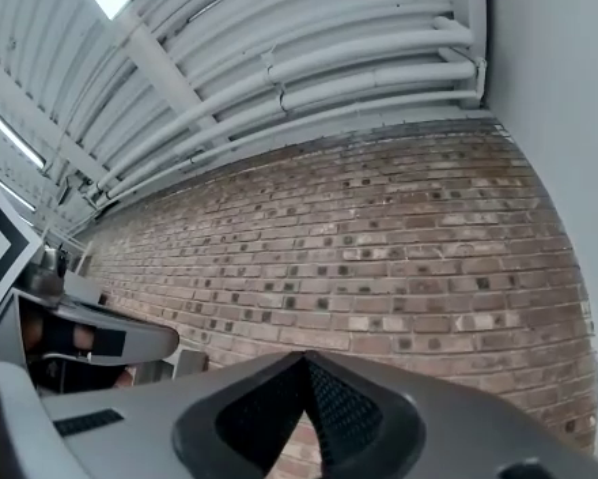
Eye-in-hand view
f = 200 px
[request] Between point (170, 174) and point (253, 320), which is at greater depth?
[reply] Point (170, 174)
[request] Measured from the camera, is point (419, 211) farther than point (291, 155)? Return a boolean.
[reply] False
[request] Could you tell me how far apart point (419, 211) and point (291, 155) really are? Measure in millimetres.
[reply] About 790 mm
[request] For point (230, 163) and point (432, 248), whose distance to the camera is larger?
[reply] Point (230, 163)
[request] Camera distance of point (355, 196)? Measure in millimetres.
[reply] About 837 mm
[request] Estimate the real-world distance between point (432, 248) and point (170, 174). Measure in millimetres.
[reply] About 1982 mm
[request] Straight-line distance, point (355, 196) to point (253, 320)? Measure in millimetres.
[reply] About 635 mm
